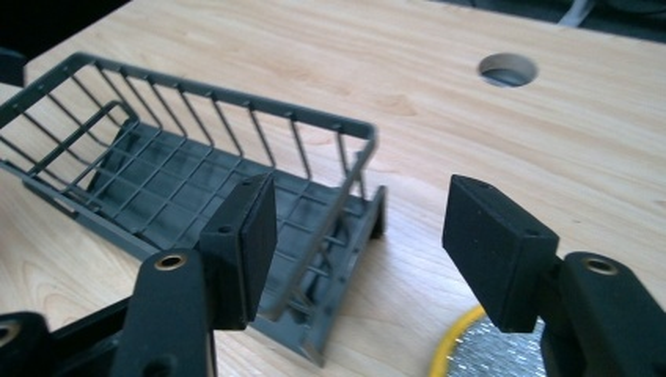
Q1. Determine whether the spot at column 35, row 87 or the spot at column 51, row 270 is closer to the camera. Use a full sentence.
A1. Looking at the spot at column 35, row 87 and the spot at column 51, row 270, the camera sits closer to the spot at column 35, row 87.

Q2. Camera-to-spot at column 252, row 142 range, in m? Use a full sentence.
A2. The distance between the lens and the spot at column 252, row 142 is 0.306 m.

Q3. Which one is deeper in the image, the spot at column 314, row 354 or the spot at column 456, row 87? Use a full sentence.
A3. As for the spot at column 456, row 87 and the spot at column 314, row 354, the farther away is the spot at column 456, row 87.

Q4. Estimate the distance from the camera to the spot at column 236, row 52. Answer in m. Use a full sentence.
A4. From the viewpoint of this photo, the spot at column 236, row 52 is 0.397 m away.

Q5. What's the distance from my viewpoint to the spot at column 552, row 95, in m? Use a full sentence.
A5. The camera is separated from the spot at column 552, row 95 by 0.283 m.

